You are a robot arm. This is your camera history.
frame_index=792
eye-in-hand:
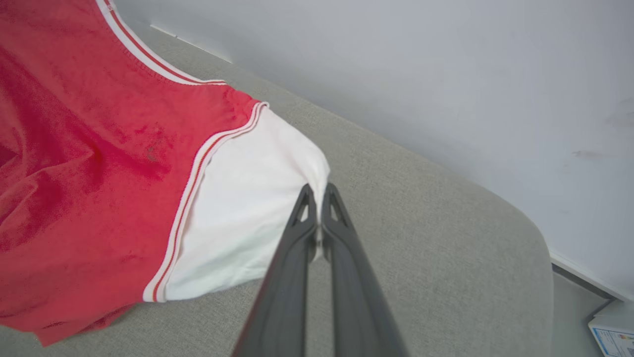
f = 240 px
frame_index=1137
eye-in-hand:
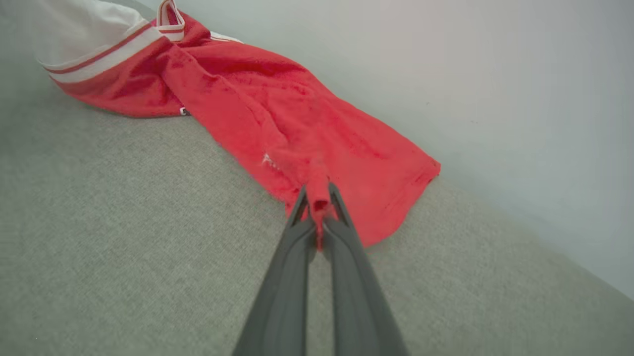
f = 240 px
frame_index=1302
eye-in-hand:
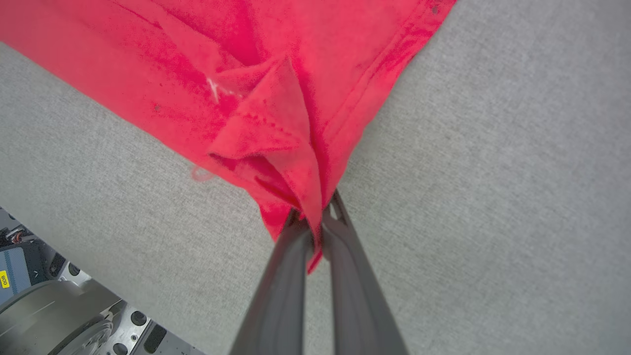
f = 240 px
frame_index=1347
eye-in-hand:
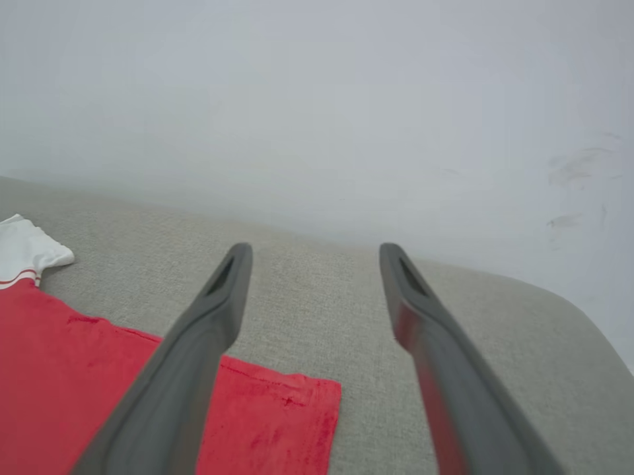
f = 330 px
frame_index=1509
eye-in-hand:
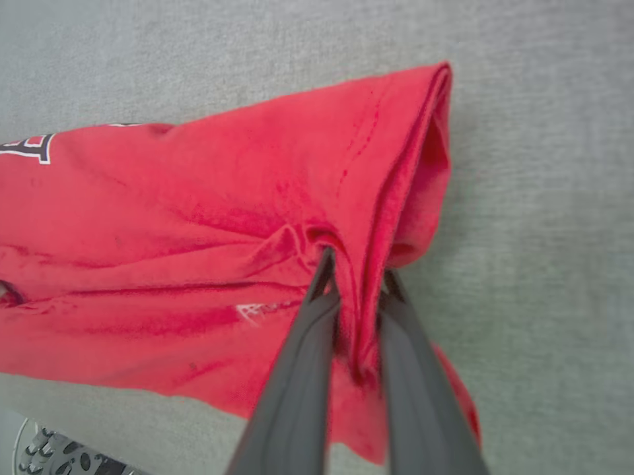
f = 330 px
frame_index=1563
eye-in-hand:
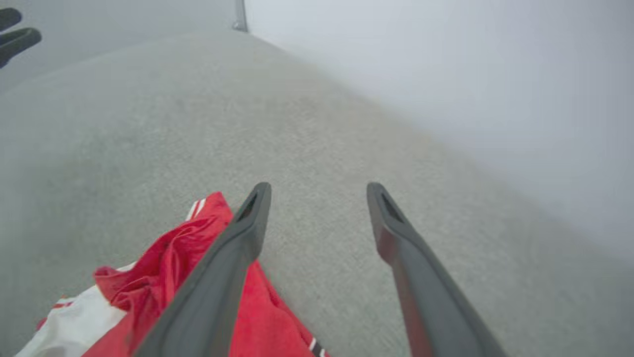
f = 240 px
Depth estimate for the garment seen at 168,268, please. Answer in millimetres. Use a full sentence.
The z-distance from the camera to the garment seen at 168,268 is 162 mm.

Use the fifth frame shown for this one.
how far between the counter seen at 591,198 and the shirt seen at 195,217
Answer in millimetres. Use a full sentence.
The Euclidean distance from the counter seen at 591,198 to the shirt seen at 195,217 measures 163 mm.

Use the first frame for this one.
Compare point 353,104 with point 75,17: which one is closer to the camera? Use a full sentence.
The nearer to the camera, of point 353,104 and point 75,17, is point 75,17.

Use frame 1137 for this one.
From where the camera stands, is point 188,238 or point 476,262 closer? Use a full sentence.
Depth-wise, of point 188,238 and point 476,262, the nearer is point 188,238.

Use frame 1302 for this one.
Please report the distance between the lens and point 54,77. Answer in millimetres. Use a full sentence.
The z-distance from the camera to point 54,77 is 160 mm.

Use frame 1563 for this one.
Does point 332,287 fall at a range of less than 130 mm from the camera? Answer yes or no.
no

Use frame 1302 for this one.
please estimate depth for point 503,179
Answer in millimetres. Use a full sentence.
The z-distance from the camera to point 503,179 is 146 mm.

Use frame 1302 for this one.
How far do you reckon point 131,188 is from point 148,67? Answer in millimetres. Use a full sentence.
The real-world distance between point 131,188 and point 148,67 is approximately 81 mm.

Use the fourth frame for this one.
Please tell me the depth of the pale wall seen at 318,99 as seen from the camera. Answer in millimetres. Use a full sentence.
From the lens, the pale wall seen at 318,99 is about 507 mm away.

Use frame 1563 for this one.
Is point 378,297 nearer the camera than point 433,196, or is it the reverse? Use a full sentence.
Measured from the camera, the closer of point 378,297 and point 433,196 is point 378,297.

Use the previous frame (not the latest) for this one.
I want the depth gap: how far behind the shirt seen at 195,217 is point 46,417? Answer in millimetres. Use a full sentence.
From the viewpoint, point 46,417 is farther than the shirt seen at 195,217 by approximately 73 mm.

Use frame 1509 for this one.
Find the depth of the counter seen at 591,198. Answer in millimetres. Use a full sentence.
Seen from the camera, the counter seen at 591,198 lies at a depth of 99 mm.

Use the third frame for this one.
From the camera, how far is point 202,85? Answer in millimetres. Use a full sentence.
By my estimate, point 202,85 is 150 mm from the camera.

